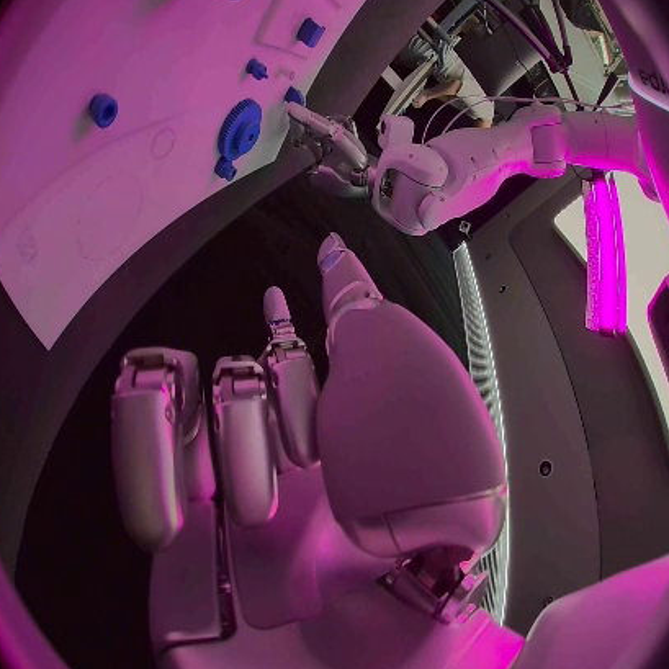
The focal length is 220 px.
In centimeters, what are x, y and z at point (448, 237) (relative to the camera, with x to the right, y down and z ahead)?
(140.8, -95.4, 239.9)

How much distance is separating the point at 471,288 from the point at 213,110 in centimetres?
249.6

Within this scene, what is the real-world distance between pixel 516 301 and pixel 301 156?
77.23 inches

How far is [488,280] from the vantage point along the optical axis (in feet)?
6.260

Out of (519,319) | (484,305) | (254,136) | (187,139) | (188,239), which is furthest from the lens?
(484,305)

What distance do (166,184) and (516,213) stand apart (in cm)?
296.7

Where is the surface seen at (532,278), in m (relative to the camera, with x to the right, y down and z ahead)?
(1.728, -0.391, 1.438)

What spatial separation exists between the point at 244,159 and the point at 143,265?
0.178m

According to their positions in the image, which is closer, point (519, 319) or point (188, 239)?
point (188, 239)

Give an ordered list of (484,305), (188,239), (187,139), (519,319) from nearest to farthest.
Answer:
(187,139) < (188,239) < (519,319) < (484,305)

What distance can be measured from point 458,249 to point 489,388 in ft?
5.405

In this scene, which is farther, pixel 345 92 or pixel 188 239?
pixel 345 92

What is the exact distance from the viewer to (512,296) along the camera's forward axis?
5.163 feet

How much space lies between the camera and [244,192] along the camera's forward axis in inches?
14.11

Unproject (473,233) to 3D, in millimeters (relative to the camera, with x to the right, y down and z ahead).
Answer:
(1787, -1048, 2390)

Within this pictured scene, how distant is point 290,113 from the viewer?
234 millimetres

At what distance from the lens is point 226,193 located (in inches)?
11.78

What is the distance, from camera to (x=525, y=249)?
160.1 centimetres

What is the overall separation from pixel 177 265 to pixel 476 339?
210.2 centimetres

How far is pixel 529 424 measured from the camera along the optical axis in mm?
1055

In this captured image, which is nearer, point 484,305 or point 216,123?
point 216,123

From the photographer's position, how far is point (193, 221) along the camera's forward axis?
0.855 feet

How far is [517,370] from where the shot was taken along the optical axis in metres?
1.291
